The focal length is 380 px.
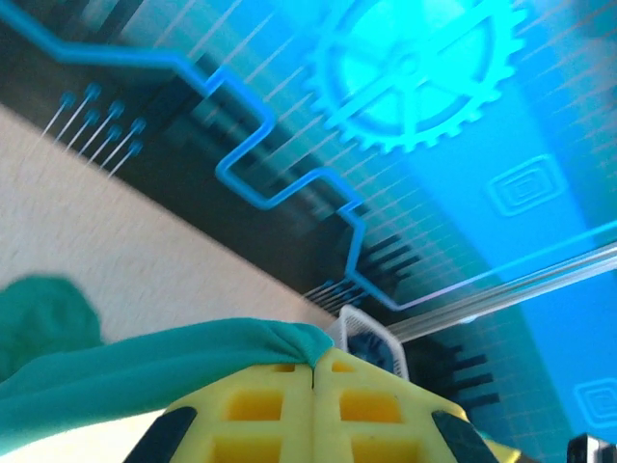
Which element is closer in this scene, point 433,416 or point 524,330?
point 433,416

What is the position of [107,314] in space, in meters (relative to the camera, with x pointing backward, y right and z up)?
(-0.536, -0.289, -0.121)

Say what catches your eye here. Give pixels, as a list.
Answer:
- teal cloth (146, 370)

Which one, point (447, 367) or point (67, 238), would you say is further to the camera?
point (447, 367)

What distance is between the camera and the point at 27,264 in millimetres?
484

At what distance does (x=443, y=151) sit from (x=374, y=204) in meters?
0.15

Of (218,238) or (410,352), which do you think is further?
(410,352)

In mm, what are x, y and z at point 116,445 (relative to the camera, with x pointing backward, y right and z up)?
(-463, -240, -267)

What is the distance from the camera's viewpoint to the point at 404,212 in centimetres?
71.7

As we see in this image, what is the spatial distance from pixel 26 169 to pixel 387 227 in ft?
1.99

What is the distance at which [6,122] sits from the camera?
0.55 m

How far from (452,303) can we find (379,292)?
195mm

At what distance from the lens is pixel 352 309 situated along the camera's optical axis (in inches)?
34.71

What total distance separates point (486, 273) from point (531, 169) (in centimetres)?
29.3

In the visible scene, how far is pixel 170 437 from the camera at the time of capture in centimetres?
5.5

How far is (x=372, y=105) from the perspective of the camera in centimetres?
56.0

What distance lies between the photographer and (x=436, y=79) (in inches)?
20.85

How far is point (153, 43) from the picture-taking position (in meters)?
0.49
